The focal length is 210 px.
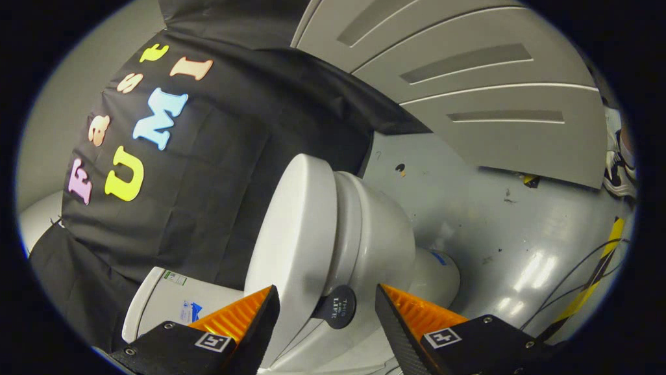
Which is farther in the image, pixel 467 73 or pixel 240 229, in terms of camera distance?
pixel 240 229

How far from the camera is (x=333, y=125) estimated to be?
122.7 centimetres

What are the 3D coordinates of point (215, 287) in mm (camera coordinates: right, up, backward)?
(-352, -341, -484)

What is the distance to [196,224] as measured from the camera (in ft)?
3.035

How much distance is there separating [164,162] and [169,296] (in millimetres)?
872

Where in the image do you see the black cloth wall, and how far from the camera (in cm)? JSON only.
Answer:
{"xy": [213, 172], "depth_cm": 97.1}

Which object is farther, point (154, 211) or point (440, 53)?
point (154, 211)

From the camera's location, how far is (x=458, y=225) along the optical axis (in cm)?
53.1

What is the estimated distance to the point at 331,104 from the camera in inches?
44.32

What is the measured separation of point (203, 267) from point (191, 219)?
0.318 m

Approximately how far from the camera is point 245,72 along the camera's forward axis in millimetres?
952

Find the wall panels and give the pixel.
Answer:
(479, 88)

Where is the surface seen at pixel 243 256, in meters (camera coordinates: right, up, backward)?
(-0.494, -0.431, -1.017)

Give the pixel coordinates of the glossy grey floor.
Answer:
(531, 270)

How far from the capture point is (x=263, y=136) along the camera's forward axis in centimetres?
107.0

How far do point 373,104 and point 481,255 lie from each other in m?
0.860

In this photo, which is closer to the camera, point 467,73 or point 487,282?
point 467,73

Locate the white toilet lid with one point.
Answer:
(290, 244)

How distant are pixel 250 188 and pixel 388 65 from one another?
3.201 feet

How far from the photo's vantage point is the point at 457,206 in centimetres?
56.2

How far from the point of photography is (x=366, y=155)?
4.322 feet
